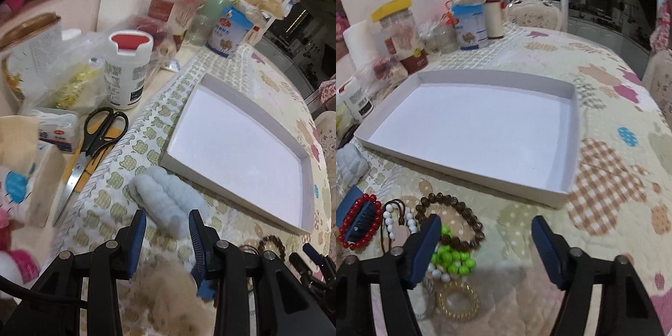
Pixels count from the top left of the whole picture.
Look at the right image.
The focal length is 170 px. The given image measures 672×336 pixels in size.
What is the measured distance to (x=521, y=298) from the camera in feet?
0.391

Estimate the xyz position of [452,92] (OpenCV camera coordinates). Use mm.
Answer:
(-95, -145, 290)

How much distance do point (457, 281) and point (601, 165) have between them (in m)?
0.210

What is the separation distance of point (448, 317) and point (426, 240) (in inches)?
4.02

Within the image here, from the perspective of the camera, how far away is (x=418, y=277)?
6.1 centimetres

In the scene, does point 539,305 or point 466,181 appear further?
point 466,181

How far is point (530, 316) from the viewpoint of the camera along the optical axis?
10.8cm

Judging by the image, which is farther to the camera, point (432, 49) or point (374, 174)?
point (432, 49)

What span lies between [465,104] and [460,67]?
0.612 ft

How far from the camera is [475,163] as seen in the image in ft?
0.649

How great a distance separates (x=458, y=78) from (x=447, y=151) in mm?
186

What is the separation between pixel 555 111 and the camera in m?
0.248

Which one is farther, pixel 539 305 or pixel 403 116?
pixel 403 116

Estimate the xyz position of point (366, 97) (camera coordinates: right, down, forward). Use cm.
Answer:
(-29.9, -16.5, 26.3)

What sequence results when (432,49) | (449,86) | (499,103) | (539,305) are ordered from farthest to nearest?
(432,49) > (449,86) > (499,103) > (539,305)

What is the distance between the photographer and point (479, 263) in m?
0.138

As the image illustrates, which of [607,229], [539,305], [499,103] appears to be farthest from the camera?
[499,103]

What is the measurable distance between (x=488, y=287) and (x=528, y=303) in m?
0.040

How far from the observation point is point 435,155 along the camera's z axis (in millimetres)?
207

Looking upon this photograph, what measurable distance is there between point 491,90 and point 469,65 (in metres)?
0.159

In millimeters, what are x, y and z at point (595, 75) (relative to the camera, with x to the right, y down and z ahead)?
(233, -228, 335)

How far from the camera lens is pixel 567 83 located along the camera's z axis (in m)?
0.248

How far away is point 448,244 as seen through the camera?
13.9 cm
